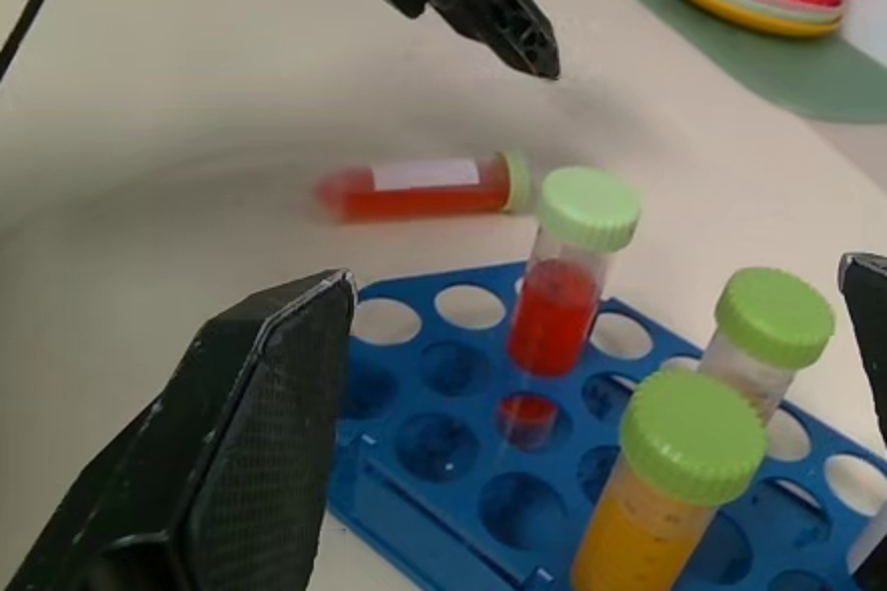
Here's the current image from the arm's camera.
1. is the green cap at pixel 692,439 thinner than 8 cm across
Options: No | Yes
Yes
